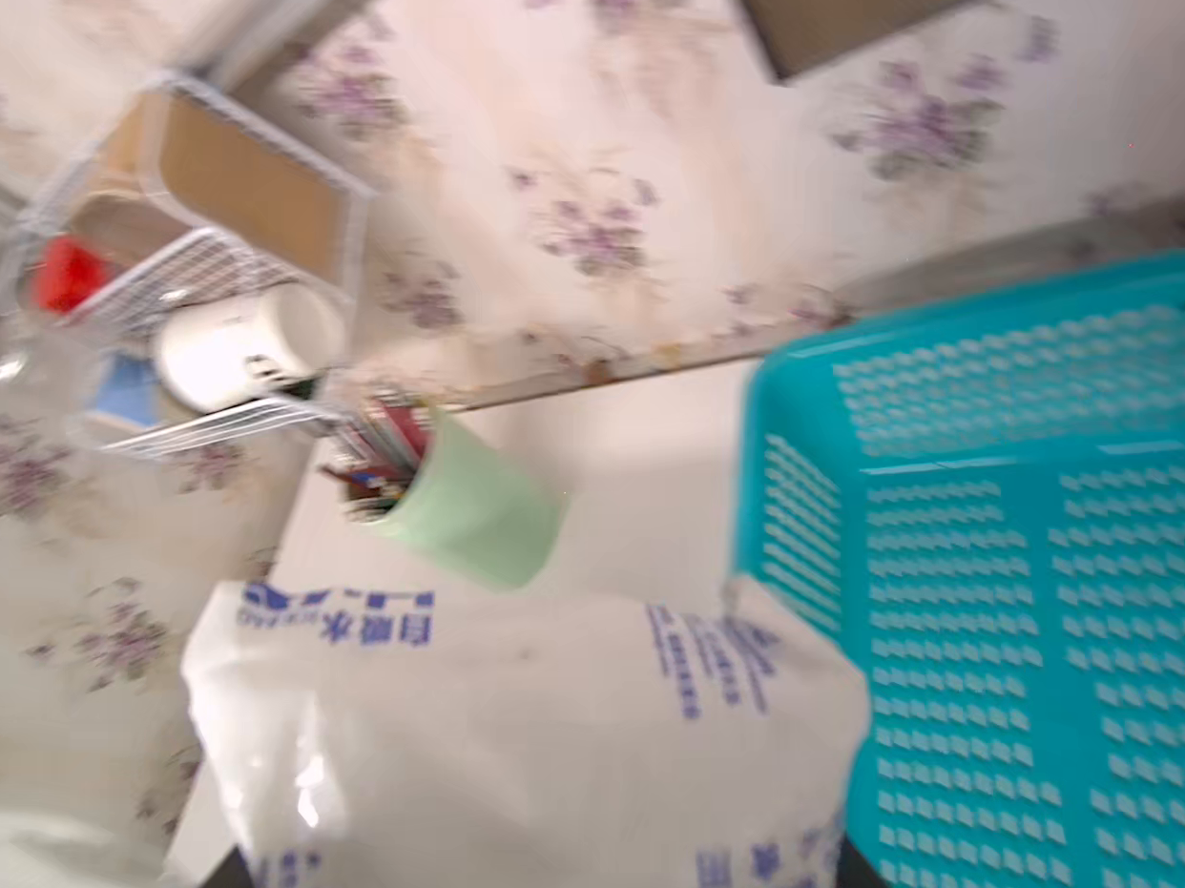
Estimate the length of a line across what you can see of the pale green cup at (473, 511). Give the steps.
True size ~ 9.4 cm
Edge pixels: (443, 565), (504, 457)
Size in the image = sqrt((504 - 443)**2 + (565 - 457)**2) = 124 px
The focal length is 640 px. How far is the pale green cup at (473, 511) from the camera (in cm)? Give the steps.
Distance = focal length * true size / size in the image = 640 * 9.4 / 124 = 48.5 cm
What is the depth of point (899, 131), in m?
0.398
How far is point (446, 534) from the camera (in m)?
0.489
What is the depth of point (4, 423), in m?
0.655
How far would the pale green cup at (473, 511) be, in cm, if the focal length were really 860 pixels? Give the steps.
Distance = focal length * true size / size in the image = 860 * 9.4 / 124 = 65.2 cm
